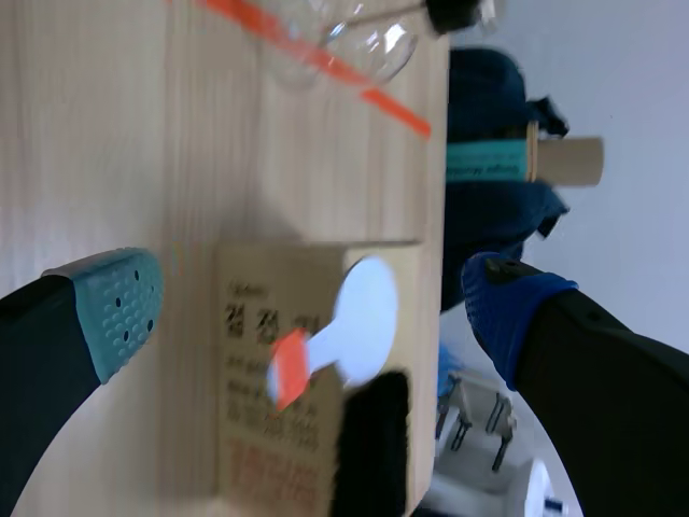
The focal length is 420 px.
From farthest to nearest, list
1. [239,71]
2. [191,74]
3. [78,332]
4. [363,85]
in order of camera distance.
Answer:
[363,85] → [239,71] → [191,74] → [78,332]

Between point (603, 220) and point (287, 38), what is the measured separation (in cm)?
122.0

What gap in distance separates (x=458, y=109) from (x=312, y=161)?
0.405 m

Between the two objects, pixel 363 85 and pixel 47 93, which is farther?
pixel 363 85

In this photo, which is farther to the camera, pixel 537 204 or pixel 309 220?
pixel 537 204

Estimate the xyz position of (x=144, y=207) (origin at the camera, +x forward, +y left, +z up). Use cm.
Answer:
(23.2, 11.4, 2.7)

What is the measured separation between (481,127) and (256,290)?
21.28 inches

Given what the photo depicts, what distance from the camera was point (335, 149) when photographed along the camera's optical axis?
38.0cm

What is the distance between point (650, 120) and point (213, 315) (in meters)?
1.159

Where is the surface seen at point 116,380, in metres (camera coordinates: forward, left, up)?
(0.224, 0.126, -0.067)

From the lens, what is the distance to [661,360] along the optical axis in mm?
63

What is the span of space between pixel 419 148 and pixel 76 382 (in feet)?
1.631

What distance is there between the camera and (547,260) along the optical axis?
1.437m

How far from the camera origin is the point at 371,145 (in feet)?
1.428

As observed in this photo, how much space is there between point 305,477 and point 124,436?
103 mm

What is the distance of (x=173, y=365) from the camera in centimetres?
25.3

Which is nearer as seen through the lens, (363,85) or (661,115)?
(363,85)

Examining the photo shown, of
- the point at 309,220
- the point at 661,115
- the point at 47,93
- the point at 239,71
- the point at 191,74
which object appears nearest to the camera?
the point at 47,93

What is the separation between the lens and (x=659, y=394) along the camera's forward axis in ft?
0.204

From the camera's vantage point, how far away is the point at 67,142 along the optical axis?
0.198 m

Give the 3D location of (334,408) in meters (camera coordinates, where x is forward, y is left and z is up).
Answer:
(0.227, 0.009, -0.082)

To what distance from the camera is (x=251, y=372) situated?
0.866 feet

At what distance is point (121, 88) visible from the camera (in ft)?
0.713
